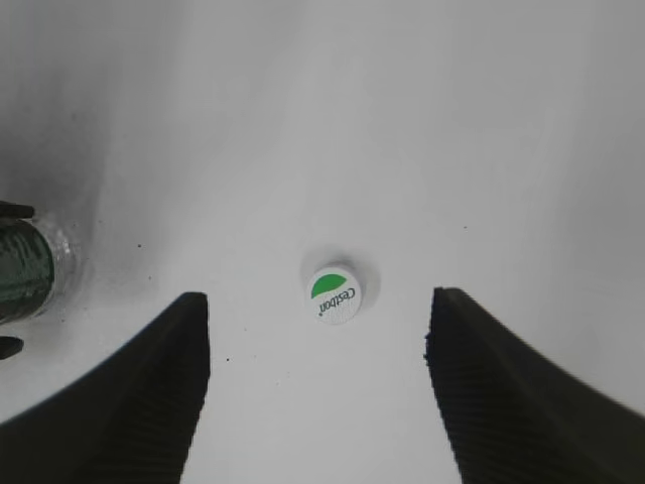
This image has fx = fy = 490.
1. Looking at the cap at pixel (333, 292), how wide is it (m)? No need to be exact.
around 0.03 meters
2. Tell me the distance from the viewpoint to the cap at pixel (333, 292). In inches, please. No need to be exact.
around 11 inches
